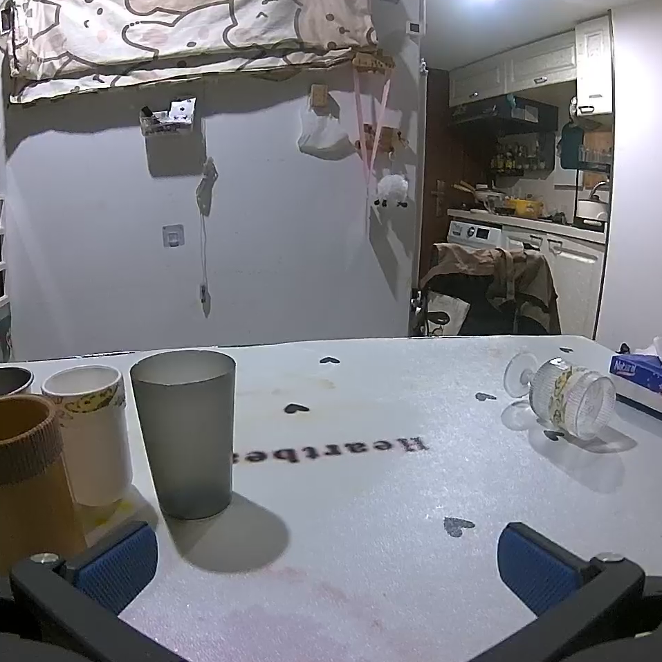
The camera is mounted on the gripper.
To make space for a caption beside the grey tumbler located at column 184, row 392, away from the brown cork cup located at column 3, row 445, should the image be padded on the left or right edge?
right
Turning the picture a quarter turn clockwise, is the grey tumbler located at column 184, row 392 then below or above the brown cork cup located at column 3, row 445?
below
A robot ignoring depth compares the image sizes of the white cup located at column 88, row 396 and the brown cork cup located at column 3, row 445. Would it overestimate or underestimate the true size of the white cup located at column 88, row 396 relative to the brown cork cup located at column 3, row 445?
underestimate
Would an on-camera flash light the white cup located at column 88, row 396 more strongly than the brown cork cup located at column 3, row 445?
no
